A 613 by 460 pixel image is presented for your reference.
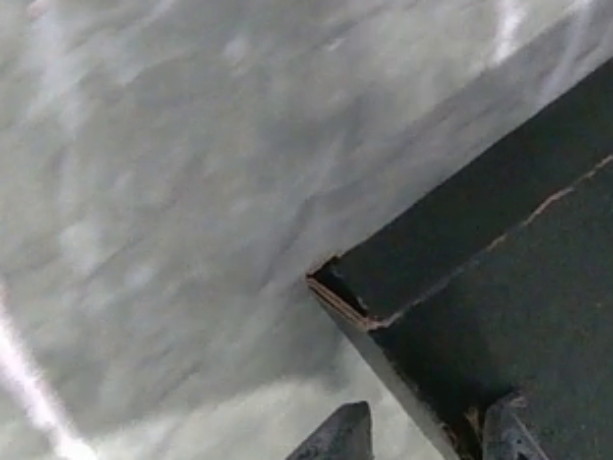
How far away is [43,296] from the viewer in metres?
0.141

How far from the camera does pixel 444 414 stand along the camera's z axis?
0.457 ft

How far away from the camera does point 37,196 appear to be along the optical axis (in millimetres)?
135

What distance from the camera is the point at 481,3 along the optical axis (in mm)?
145

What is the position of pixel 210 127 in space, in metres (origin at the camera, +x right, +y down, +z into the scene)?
(-0.014, -0.015, 0.139)

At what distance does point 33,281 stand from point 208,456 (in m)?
0.045

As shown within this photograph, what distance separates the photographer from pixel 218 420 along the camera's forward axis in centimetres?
15.8

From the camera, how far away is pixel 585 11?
0.151m

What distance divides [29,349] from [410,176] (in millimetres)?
67

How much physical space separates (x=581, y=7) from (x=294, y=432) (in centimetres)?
9.2

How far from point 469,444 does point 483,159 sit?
4.9cm

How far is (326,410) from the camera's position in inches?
6.47

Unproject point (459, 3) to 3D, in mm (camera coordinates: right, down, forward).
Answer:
(25, -37, 144)

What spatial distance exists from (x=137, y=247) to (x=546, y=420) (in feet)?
0.240

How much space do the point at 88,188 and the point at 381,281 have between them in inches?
1.80

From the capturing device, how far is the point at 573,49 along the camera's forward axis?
0.503ft

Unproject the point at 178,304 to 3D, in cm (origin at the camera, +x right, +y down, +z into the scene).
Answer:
(-2.0, 1.2, 14.8)

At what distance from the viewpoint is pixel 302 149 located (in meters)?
0.145
